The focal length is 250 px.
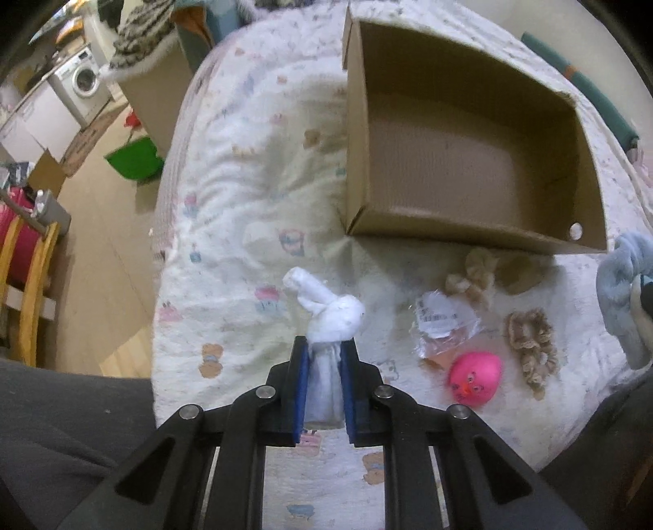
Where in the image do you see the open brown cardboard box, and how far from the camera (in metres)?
(469, 163), 0.226 metres

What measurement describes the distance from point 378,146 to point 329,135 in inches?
2.33

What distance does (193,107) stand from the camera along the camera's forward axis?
0.269 metres

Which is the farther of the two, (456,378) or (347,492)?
(456,378)

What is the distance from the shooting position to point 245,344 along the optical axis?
0.186m

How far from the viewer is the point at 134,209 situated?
828mm

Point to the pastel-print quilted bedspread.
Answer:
(229,212)

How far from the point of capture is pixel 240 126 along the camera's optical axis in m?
0.242

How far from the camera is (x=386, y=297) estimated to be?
0.630ft

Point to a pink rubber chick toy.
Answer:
(476, 377)

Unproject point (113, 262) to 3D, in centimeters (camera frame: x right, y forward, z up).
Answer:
(-85.7, 76.2, 6.1)

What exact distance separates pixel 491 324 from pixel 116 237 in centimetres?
122.2

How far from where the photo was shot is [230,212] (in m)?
0.209

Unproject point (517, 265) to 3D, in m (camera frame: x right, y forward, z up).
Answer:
(0.203, 0.206, 0.013)

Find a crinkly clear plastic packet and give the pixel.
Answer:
(445,326)

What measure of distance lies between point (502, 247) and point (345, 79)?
0.329 m

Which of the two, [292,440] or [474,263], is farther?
[474,263]

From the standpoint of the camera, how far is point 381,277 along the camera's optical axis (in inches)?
7.73

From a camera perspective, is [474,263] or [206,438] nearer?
[206,438]

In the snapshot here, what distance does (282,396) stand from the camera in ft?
0.261

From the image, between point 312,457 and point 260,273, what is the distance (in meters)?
0.149
